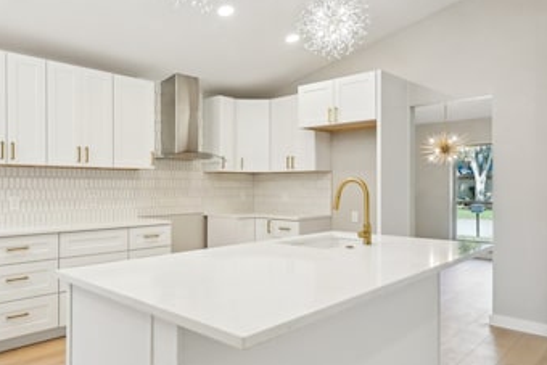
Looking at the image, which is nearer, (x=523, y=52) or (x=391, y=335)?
(x=391, y=335)

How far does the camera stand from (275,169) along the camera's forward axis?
5.09 m

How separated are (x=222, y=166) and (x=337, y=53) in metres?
2.44

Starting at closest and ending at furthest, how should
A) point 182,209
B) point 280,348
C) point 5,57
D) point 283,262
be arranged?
point 280,348 → point 283,262 → point 5,57 → point 182,209

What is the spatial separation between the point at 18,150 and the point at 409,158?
358 centimetres

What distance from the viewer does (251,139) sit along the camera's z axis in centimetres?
520

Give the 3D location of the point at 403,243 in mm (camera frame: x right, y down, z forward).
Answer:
(747, 356, 2578)

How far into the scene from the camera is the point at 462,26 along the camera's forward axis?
13.6 feet

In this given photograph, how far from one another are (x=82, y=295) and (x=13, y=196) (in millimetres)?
2558

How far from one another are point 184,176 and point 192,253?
3.09 meters

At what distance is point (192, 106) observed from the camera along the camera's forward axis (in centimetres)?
452

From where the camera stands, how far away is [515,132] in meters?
3.88

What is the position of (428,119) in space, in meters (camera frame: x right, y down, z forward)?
(1.72, -0.70, 4.94)

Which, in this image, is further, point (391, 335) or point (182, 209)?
point (182, 209)

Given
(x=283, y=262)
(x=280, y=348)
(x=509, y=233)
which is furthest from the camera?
(x=509, y=233)

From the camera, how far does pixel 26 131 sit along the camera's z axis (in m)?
3.42

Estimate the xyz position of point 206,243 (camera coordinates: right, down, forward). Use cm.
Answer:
(-82, 73, 519)

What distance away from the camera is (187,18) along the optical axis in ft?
12.3

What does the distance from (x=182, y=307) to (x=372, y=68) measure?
4115mm

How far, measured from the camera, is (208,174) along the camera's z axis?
5351mm

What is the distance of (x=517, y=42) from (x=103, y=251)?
13.1 ft

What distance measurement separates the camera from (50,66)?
3566mm

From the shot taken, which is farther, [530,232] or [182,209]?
[182,209]
